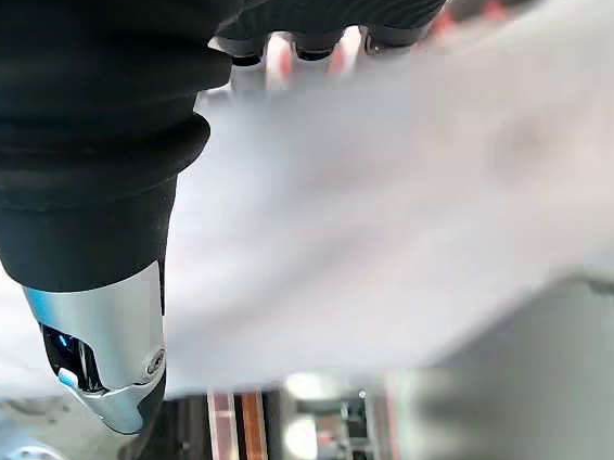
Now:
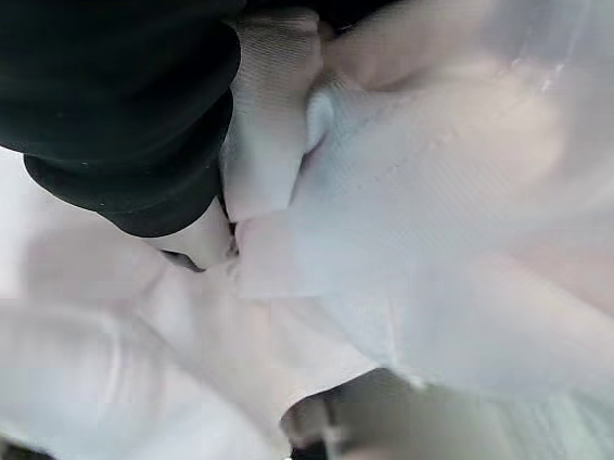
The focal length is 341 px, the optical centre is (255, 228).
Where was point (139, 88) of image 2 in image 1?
on the gripper
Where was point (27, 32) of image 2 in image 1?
on the gripper
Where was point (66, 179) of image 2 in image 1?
on the gripper
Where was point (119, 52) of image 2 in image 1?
on the gripper
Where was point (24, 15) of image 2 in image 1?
on the gripper
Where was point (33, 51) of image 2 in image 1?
on the gripper
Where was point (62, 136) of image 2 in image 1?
on the gripper
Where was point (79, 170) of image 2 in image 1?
on the gripper
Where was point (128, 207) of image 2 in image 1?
on the gripper
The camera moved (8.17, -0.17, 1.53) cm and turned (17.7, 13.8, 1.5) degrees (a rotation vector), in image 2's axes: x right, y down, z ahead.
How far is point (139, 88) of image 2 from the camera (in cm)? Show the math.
Match in image 1: it moves with the camera, so can't triangulate
Depth ≈ 5.0 cm
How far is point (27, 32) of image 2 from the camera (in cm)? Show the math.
Match in image 1: it moves with the camera, so can't triangulate
Depth ≈ 3.9 cm
